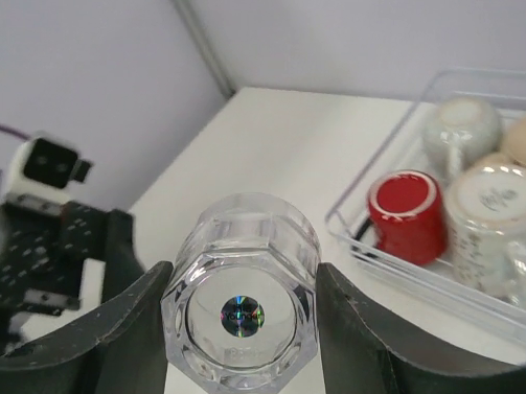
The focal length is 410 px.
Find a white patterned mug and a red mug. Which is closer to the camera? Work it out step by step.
White patterned mug: at (500, 203), depth ≈ 37.2 cm
Red mug: at (407, 213), depth ≈ 44.3 cm
Comparison: 37.2 < 44.3
Answer: white patterned mug
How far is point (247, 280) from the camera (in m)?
0.121
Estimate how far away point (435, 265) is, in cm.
50.3
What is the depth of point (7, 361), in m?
0.065
